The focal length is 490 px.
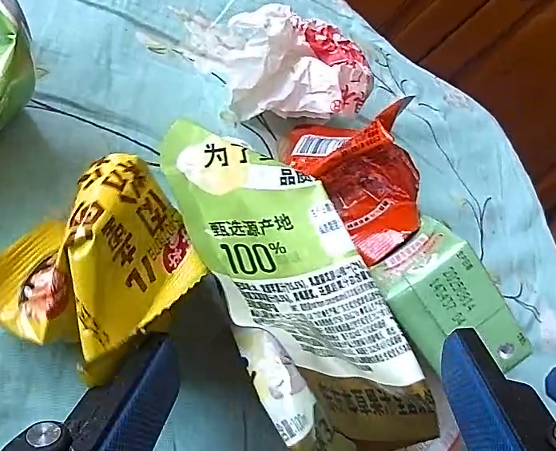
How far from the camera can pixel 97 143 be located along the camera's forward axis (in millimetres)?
174

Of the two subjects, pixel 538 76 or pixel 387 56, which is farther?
pixel 538 76

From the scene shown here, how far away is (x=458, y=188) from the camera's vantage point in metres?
0.32

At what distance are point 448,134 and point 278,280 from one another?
0.26 m

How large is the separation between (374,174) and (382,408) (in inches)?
3.61

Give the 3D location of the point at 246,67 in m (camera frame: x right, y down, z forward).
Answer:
(-0.014, -0.069, 0.208)

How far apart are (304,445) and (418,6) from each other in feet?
2.76

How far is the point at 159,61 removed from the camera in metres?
0.21

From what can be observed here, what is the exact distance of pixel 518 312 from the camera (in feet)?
0.92

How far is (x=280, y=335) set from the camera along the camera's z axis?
12.7 cm

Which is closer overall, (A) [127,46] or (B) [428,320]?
(B) [428,320]

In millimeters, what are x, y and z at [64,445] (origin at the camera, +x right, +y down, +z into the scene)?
(-38, 39, 75)

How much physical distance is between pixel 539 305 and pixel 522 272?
0.088 feet

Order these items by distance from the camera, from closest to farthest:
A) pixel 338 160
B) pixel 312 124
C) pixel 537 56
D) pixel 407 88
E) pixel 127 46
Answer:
pixel 338 160 → pixel 127 46 → pixel 312 124 → pixel 407 88 → pixel 537 56

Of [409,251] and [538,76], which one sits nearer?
[409,251]

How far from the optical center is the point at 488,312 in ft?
0.46

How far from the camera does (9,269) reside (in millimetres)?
110

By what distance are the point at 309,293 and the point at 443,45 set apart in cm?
83.2

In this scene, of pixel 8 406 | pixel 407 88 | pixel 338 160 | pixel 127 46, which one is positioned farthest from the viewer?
pixel 407 88

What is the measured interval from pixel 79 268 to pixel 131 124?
98 mm

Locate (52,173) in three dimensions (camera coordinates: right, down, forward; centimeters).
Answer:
(-7.8, -1.7, 15.7)

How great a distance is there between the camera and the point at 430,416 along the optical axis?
0.12m

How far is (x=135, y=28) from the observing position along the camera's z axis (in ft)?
0.71
